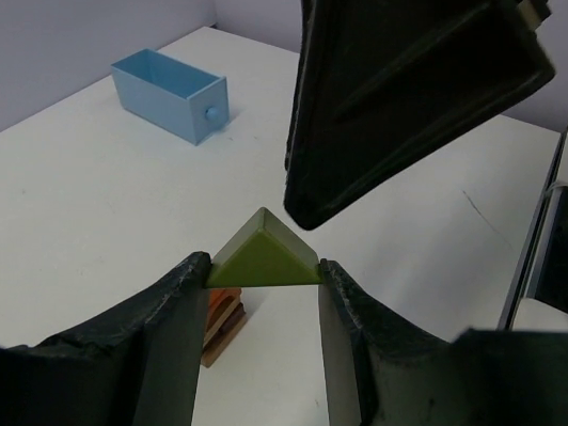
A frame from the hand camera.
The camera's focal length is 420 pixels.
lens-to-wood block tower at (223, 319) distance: 36.2 centimeters.
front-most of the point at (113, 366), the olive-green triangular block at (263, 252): The point at (113, 366).
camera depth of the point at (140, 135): 61.2 centimeters.
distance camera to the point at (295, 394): 35.2 centimeters.
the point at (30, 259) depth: 44.7 centimeters.
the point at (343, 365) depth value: 9.0 centimeters.
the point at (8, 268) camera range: 43.8 centimeters.
